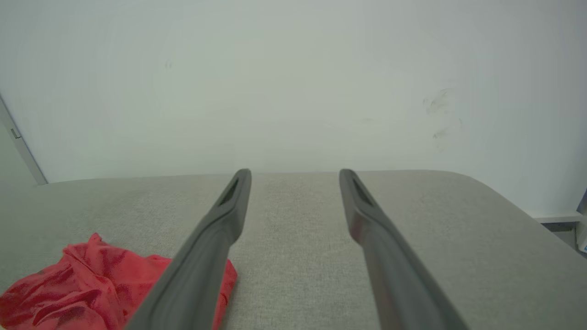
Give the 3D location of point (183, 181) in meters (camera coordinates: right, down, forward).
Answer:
(-0.240, 0.045, 0.493)

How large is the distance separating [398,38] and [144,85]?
711mm

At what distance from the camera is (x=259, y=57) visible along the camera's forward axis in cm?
59.4

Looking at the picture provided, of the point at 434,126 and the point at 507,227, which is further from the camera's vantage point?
the point at 434,126

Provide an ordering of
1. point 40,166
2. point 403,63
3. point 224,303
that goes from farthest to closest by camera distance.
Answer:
1. point 40,166
2. point 403,63
3. point 224,303

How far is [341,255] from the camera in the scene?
0.27m

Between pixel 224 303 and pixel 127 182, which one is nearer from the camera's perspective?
pixel 224 303

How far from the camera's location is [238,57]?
599 mm

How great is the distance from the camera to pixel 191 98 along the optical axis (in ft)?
2.14

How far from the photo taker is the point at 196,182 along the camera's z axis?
0.49 metres

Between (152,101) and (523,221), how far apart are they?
884 mm

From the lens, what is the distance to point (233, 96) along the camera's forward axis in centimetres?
63.8

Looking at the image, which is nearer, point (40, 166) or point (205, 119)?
point (205, 119)

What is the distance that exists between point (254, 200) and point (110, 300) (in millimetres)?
228

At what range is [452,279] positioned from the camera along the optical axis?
0.770 feet

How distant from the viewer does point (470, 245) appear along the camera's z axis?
276 millimetres

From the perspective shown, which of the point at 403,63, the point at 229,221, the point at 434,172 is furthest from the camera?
the point at 403,63

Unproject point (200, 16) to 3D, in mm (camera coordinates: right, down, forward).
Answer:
(-235, -374, 569)

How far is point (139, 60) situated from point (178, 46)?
0.430 ft

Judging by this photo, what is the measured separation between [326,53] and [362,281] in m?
0.53

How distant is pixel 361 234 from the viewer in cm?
7.9

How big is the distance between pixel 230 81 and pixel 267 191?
36.8 centimetres

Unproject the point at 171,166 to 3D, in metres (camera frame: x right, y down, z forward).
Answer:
(-0.401, 0.016, 0.744)
